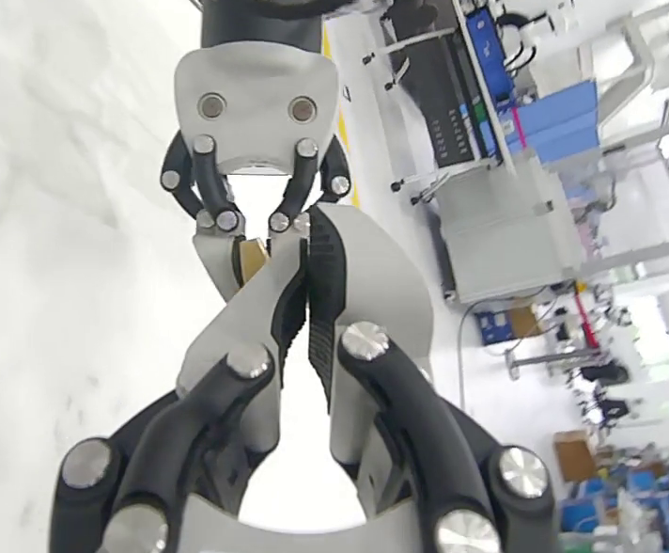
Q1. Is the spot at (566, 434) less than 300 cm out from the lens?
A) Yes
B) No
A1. B

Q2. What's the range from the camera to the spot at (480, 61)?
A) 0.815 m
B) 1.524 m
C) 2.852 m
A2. C

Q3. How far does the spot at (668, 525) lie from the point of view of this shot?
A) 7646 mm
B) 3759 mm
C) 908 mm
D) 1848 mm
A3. B

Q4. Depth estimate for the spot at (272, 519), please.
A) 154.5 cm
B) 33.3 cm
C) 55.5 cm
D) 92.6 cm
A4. B

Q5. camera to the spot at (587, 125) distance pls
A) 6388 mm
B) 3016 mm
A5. A

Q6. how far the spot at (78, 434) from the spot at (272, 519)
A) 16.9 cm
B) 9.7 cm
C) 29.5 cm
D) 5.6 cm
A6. A

